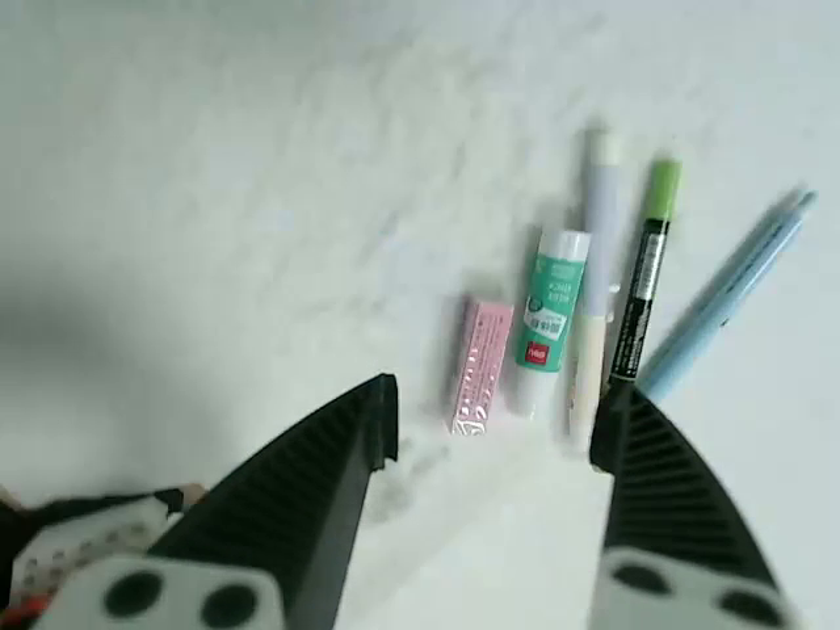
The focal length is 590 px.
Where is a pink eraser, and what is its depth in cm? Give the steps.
Location: (479, 365)
Edge pixels: (467, 434), (490, 303)
Size in the image = sqrt((490 - 467)^2 + (434 - 303)^2) = 133 px
Real size ≈ 6.1 cm
Distance = focal length * real size / size in the image = 590 * 6.1 / 133 = 27.1 cm
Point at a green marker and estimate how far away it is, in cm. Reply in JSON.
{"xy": [646, 269], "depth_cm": 26.0}
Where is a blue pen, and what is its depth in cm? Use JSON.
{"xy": [729, 295], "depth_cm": 27.0}
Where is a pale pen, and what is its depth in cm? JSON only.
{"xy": [597, 250], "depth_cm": 25.8}
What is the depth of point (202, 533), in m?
0.088
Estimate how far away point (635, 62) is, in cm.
25.2
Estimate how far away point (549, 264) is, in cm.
24.7
